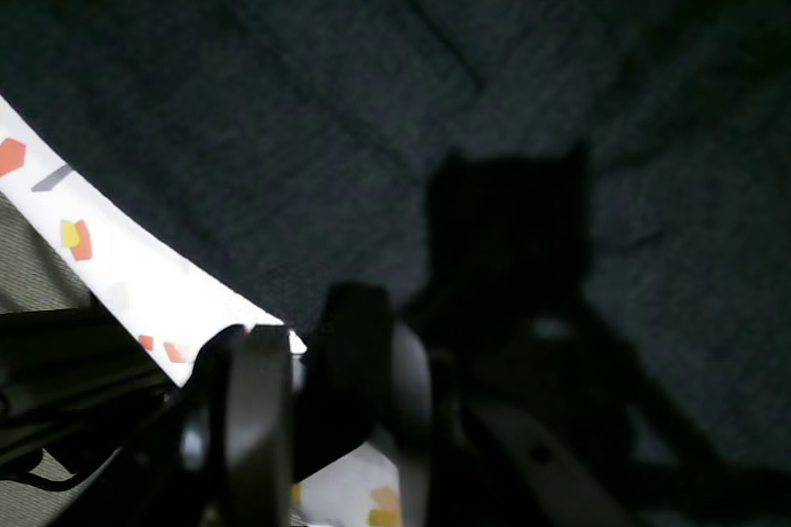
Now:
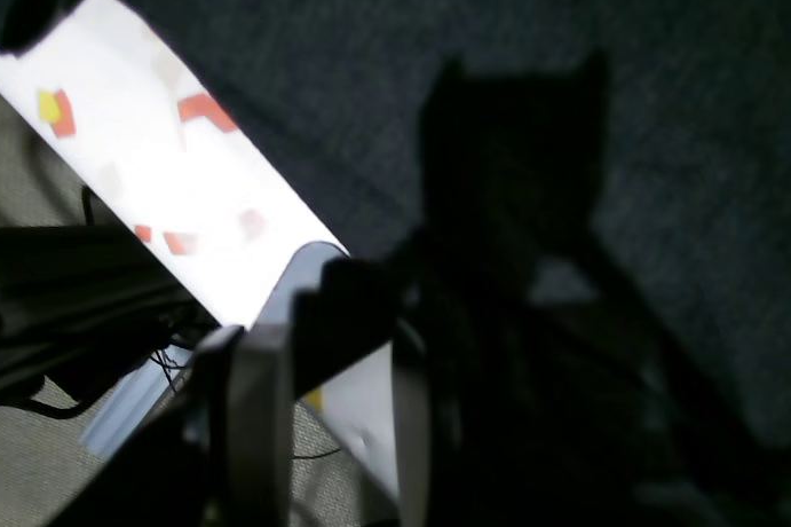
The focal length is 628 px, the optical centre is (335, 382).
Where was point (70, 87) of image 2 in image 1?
[90, 219]
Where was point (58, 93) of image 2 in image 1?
[79, 223]
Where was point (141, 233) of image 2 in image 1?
[144, 342]
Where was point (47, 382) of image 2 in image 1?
[46, 456]
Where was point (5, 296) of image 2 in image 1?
[12, 379]
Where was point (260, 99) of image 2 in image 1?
[258, 232]
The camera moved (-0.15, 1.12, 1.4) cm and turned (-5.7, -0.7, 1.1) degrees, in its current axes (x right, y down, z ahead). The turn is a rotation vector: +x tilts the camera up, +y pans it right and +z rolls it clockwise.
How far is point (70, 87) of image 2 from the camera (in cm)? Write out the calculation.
Match in image 1: (90, 219)
Lens distortion: small
With the camera's turn undone = (90, 219) rotated by (5.7, 0.7, -1.1) degrees = (88, 156)
Disparity in y = 156 - 87 = 69 px
Pixels from centre = 156 - 382 = -226 px
Depth = (focal length * move down - pixels from centre * move ahead) / disparity = (628 * 1.12 - (-226) * 1.4) / 69 = (703.36 - (-316.4)) / 69 = 1019.76 / 69 = 14.8 cm
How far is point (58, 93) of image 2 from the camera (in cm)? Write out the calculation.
Match in image 1: (79, 223)
Lens distortion: small
With the camera's turn undone = (79, 223) rotated by (5.7, 0.7, -1.1) degrees = (77, 161)
Disparity in y = 161 - 93 = 68 px
Pixels from centre = 161 - 382 = -221 px
Depth = (focal length * move down - pixels from centre * move ahead) / disparity = (628 * 1.12 - (-221) * 1.4) / 68 = (703.36 - (-309.4)) / 68 = 1012.76 / 68 = 14.9 cm
